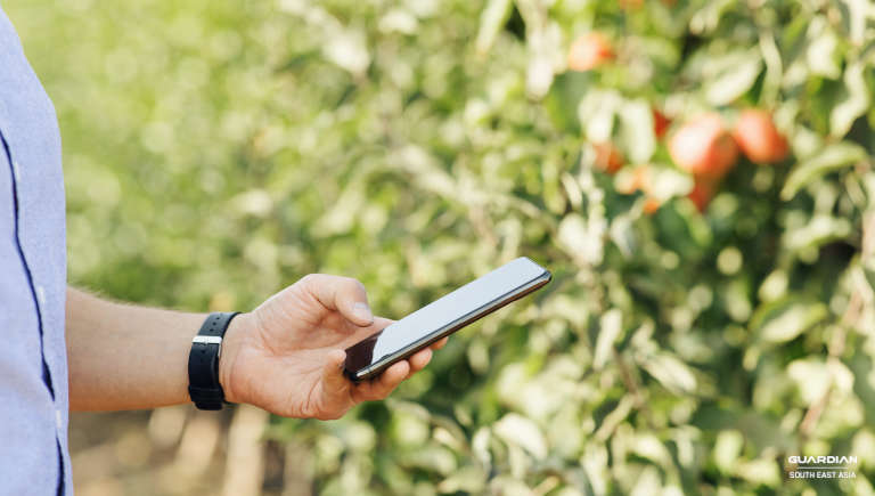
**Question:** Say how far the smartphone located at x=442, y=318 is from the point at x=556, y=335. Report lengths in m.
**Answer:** They're about 0.236 meters apart.

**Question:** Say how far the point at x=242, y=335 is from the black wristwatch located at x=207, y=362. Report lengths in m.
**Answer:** They're about 0.030 meters apart.

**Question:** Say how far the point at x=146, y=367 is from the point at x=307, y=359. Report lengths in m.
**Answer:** They're about 0.110 meters apart.

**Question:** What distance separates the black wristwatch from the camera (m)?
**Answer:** 0.826 meters or so.

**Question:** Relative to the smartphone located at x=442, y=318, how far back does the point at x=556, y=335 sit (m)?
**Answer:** Around 0.215 meters deeper.

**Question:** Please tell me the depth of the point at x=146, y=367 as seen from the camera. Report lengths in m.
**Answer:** Its depth is about 0.827 meters.

